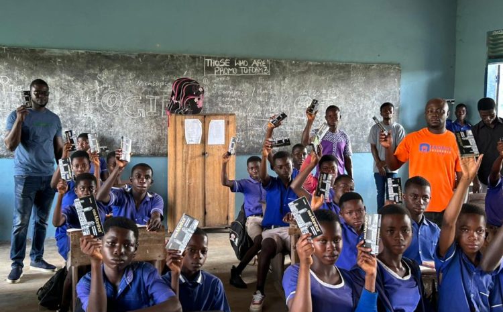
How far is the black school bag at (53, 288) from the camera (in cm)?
342.8
